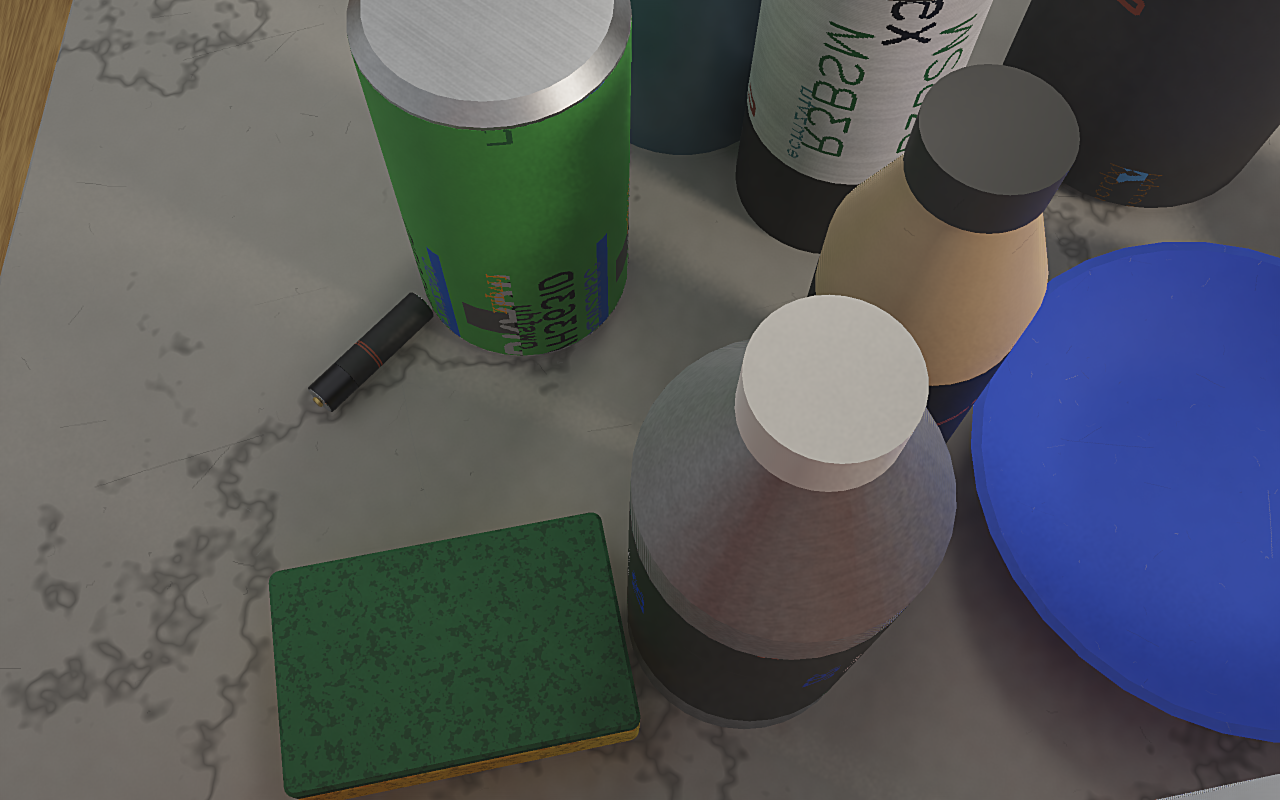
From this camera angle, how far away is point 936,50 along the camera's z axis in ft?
0.960

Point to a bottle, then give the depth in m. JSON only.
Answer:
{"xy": [958, 227], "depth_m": 0.220}

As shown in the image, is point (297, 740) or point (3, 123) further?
point (3, 123)

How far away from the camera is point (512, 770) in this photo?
1.020ft

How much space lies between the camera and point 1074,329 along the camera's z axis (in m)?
0.352

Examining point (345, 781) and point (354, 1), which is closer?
point (354, 1)

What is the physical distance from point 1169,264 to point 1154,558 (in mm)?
90

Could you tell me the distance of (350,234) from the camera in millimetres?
379

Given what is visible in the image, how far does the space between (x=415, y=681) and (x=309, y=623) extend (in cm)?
3.2

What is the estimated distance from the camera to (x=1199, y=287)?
1.163ft

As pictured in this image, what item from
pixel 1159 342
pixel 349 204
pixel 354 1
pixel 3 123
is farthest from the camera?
pixel 3 123

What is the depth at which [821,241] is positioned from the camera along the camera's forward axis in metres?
0.372

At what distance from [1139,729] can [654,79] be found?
238 mm

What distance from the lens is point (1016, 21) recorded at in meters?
0.421

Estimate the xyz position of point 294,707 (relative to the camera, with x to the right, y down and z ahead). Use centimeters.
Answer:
(-8.8, 7.8, 29.2)

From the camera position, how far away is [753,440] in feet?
0.617

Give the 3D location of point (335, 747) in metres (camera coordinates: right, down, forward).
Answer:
(-0.076, 0.087, 0.288)

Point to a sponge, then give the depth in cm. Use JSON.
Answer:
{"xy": [449, 659], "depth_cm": 29.7}

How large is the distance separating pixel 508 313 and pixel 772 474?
0.153 meters
